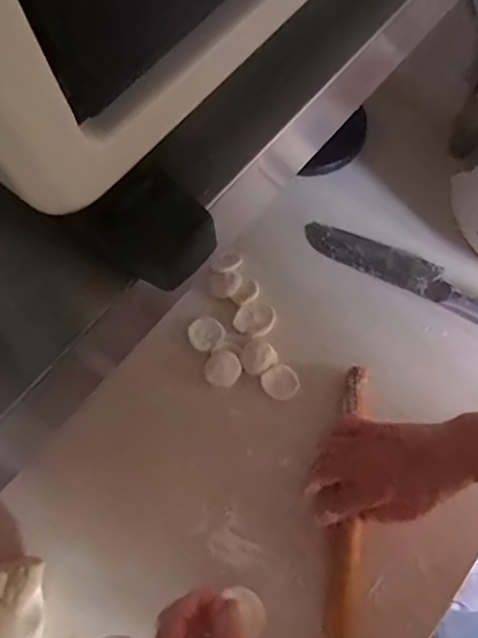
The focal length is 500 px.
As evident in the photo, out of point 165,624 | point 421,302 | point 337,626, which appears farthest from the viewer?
point 421,302

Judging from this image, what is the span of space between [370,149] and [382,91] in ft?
0.241

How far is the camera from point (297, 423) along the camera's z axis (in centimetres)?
52.3

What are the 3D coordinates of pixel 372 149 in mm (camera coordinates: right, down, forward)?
(180, -229, 677)

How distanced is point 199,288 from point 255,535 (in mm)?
266

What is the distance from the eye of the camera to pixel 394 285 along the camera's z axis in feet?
1.868

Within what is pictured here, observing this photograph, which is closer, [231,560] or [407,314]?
[231,560]

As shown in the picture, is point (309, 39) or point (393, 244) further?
point (393, 244)

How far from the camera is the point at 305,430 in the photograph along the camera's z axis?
1.708 ft

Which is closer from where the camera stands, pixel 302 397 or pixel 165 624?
pixel 165 624

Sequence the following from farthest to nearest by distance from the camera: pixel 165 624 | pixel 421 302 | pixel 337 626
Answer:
1. pixel 421 302
2. pixel 337 626
3. pixel 165 624

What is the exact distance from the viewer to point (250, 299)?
0.568 metres

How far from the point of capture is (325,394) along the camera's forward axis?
0.530 meters

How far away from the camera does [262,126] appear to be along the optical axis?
555 millimetres

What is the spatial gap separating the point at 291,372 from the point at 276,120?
27.2 centimetres

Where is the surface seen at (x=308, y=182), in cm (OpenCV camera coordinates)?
(8.6, -16.8, 61.9)

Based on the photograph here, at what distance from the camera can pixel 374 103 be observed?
64.6cm

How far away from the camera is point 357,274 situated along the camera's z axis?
58.4 centimetres

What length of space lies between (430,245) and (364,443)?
267 millimetres

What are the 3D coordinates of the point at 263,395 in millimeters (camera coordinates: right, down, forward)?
(25, 81, 530)

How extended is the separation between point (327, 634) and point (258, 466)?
15.9 cm

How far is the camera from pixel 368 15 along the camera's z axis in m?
0.440

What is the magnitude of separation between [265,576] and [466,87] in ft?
1.938
